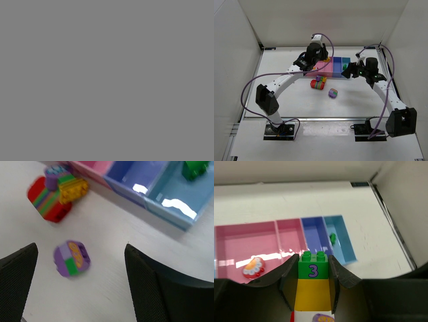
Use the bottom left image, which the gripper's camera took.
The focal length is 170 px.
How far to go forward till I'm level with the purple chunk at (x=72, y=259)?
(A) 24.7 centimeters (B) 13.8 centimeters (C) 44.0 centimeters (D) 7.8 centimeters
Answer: (D) 7.8 centimeters
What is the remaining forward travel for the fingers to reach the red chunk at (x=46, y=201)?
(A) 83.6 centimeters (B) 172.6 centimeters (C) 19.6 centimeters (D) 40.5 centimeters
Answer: (C) 19.6 centimeters
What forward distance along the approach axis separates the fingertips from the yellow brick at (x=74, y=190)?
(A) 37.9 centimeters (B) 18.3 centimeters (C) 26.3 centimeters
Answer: (B) 18.3 centimeters
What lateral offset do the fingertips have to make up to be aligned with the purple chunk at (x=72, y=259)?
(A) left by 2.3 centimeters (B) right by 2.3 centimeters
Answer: (A) left by 2.3 centimeters
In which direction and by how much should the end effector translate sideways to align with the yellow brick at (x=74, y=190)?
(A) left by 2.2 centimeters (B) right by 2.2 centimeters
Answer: (A) left by 2.2 centimeters
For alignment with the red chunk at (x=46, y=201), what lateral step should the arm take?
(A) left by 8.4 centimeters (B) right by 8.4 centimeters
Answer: (A) left by 8.4 centimeters
